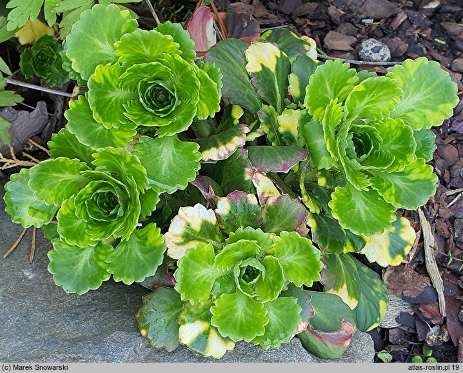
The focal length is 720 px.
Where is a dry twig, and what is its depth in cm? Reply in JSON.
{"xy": [432, 261], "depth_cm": 42.4}
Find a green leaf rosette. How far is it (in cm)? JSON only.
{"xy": [239, 273], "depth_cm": 33.2}
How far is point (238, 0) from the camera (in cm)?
46.9
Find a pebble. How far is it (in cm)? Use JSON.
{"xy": [374, 51], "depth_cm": 45.6}
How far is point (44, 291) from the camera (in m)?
0.37
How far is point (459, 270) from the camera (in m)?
0.42
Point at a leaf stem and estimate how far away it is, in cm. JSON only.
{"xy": [37, 87], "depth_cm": 41.5}
